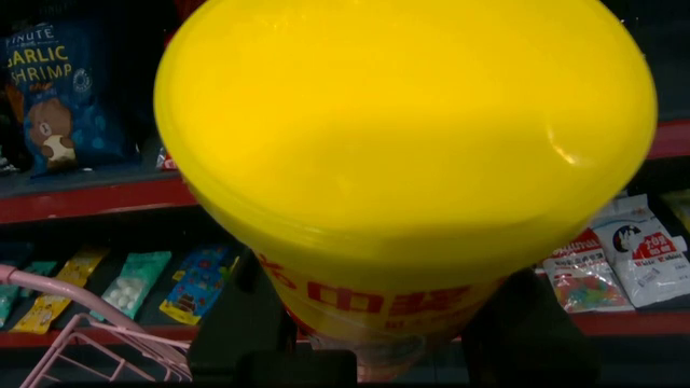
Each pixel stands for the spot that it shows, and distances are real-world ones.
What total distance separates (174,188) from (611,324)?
802 mm

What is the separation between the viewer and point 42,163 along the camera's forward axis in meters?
0.57

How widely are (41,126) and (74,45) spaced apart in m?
0.14

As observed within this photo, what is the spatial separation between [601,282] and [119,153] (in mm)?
900

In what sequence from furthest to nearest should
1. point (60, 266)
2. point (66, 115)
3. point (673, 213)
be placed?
point (60, 266) > point (673, 213) > point (66, 115)

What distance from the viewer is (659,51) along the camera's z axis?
509mm

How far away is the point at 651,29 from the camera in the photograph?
22.18 inches

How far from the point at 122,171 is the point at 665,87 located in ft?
2.51

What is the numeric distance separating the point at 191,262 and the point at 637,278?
99.4 cm

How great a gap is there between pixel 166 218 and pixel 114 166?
458 mm

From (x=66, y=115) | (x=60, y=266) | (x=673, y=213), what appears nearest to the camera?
(x=66, y=115)

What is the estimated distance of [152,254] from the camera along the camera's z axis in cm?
96.8

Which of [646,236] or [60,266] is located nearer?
[646,236]

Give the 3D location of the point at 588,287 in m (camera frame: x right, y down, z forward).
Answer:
(0.463, 0.162, 0.675)

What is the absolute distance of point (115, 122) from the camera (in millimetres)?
572

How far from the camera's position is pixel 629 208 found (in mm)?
748

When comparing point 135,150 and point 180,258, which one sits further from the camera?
point 180,258

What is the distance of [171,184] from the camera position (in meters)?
0.50

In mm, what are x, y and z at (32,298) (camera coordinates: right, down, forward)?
(-861, 256, 938)

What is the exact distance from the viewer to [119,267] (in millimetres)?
993

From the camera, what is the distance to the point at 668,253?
2.228 feet

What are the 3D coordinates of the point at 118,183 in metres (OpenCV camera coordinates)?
(-0.349, -0.030, 0.522)

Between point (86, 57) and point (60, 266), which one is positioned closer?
point (86, 57)
